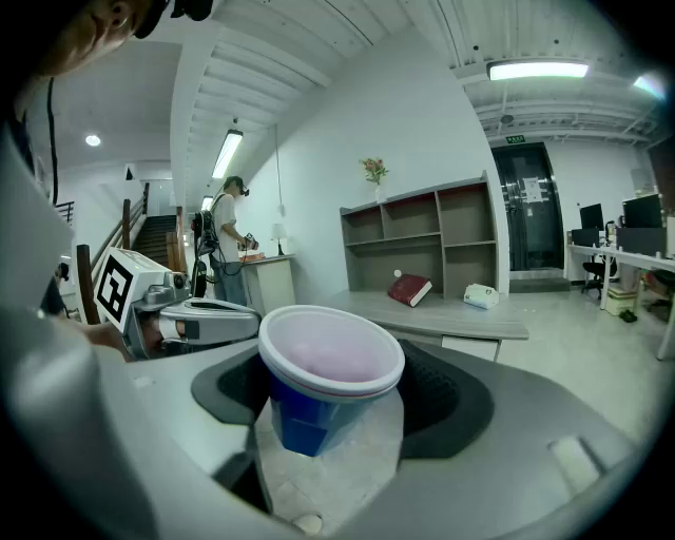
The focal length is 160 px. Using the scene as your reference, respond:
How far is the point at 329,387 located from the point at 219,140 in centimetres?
309.8

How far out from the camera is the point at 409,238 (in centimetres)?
85.8

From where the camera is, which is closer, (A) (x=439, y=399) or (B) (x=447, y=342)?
(A) (x=439, y=399)

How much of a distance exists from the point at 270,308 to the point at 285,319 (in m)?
1.402

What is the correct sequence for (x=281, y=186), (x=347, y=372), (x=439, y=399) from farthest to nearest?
(x=281, y=186), (x=347, y=372), (x=439, y=399)

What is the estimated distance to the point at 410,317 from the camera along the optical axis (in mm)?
632

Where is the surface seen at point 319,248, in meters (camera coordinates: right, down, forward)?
(-0.176, -0.169, 1.512)

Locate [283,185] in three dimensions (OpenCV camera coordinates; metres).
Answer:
(-0.661, -0.987, 1.767)

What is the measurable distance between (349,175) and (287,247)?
3.652ft

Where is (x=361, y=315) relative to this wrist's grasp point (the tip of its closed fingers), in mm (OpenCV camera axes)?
(121, 187, 632)

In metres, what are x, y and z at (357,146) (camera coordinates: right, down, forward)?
(0.152, -0.927, 1.056)

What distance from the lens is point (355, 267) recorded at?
1194mm

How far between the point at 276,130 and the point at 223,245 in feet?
5.873

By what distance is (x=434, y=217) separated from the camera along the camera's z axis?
2.677 ft

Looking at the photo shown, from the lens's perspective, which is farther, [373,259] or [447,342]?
[373,259]

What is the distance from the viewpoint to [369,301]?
0.912 m

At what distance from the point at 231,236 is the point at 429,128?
171.7 cm

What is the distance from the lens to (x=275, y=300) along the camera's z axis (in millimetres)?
1352

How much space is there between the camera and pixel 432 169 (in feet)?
2.492

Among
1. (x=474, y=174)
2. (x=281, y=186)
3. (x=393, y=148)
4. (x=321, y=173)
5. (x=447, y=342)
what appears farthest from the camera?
(x=281, y=186)

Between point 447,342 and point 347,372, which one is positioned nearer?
point 347,372

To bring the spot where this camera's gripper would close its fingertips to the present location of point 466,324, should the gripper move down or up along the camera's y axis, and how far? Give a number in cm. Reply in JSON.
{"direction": "down", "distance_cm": 16.5}

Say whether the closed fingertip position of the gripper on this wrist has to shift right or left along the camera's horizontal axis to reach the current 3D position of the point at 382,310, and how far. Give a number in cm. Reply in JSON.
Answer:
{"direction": "right", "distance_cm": 23.1}

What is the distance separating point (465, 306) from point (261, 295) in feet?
4.626

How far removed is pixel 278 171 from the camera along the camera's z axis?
179.6 cm

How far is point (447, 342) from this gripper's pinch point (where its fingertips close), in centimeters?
60.3

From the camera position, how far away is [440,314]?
597 mm
